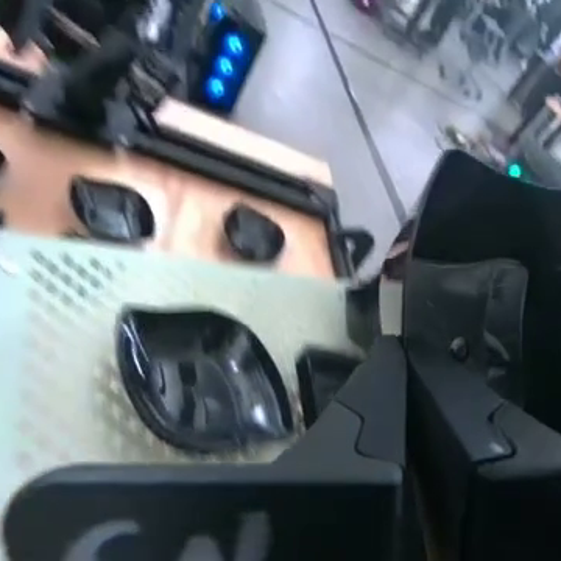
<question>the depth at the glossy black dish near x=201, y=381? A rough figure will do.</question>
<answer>I'd say 28 cm.</answer>
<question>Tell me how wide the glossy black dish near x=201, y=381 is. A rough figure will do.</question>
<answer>I'd put it at 9 cm.</answer>
